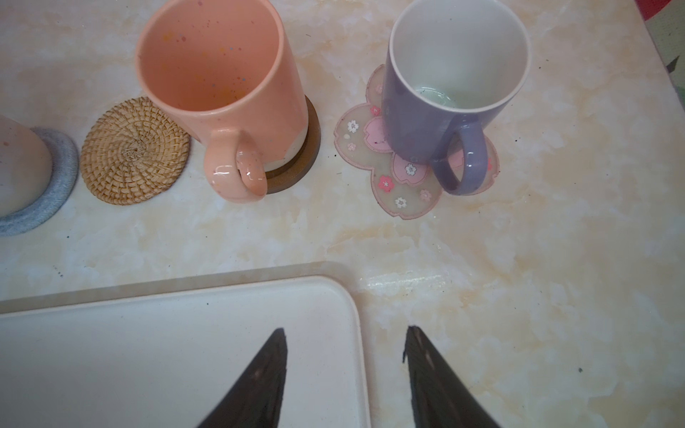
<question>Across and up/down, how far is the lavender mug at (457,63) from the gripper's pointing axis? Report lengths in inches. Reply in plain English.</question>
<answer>To line the gripper up with the lavender mug at (457,63) in its own frame, it should move 4 in right and 4 in up.</answer>
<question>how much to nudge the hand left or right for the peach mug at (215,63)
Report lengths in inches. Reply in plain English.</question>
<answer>Taken left-right from the claw, the peach mug at (215,63) is located 4 in left.</answer>
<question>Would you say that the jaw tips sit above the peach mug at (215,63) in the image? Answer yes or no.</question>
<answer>No.</answer>
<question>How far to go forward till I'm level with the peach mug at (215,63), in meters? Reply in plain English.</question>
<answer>Counting only the direction the gripper points, the peach mug at (215,63) is ahead of the jaw tips by 0.15 m.</answer>
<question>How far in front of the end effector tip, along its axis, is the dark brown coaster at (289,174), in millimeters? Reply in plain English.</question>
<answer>Only counting the approach direction, the dark brown coaster at (289,174) is forward of the fingertip plane by 146 mm.</answer>
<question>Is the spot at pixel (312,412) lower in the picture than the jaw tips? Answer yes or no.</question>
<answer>Yes.</answer>
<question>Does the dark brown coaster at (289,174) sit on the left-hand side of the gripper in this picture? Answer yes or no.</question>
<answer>yes</answer>
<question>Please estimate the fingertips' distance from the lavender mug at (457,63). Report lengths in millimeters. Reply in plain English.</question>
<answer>Measured from the fingertips, the lavender mug at (457,63) is 212 mm away.</answer>
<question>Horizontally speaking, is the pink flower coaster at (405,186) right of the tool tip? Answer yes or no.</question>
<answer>yes</answer>
